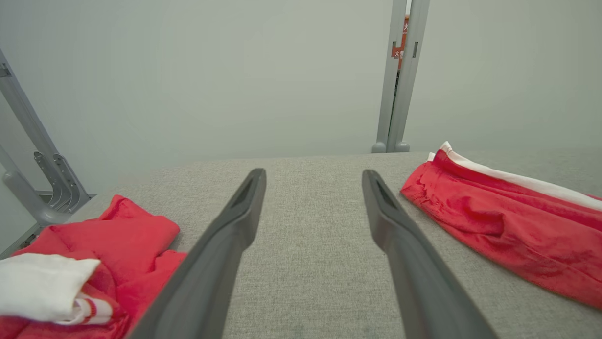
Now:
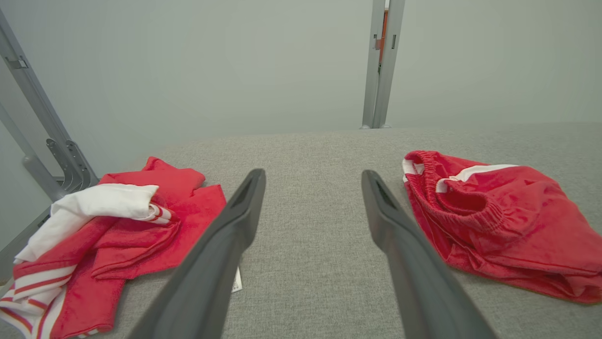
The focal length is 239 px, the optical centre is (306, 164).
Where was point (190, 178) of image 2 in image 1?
[158, 233]
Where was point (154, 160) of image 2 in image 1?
[120, 200]
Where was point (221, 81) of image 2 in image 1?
[219, 93]
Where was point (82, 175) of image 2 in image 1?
[71, 191]
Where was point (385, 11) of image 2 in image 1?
[406, 18]
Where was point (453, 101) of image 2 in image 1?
[480, 116]
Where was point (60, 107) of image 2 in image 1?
[47, 118]
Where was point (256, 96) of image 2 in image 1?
[257, 109]
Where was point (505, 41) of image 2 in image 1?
[541, 50]
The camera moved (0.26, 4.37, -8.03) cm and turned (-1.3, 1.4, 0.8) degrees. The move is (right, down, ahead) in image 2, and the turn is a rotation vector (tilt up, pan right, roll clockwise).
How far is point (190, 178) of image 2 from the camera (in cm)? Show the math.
In image 1: (158, 233)
Lens distortion: small
With the camera's turn undone = (158, 233) rotated by (1.3, -1.4, -0.8) degrees = (152, 230)
Disparity in y = 230 − 178 = 52 px
Pixels from centre = 230 − 164 = 66 px
Depth = (focal length × move down − pixels from centre × move ahead) ÷ disparity = (239 × 4.37 − 66 × (-8.03)) ÷ 52 = (1044.43 − (-529.98)) ÷ 52 = 1574.41 ÷ 52 = 30.3 cm
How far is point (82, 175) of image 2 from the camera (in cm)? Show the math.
In image 1: (71, 191)
Lens distortion: too large to triangulate
Estimated depth ≈ 83.5 cm
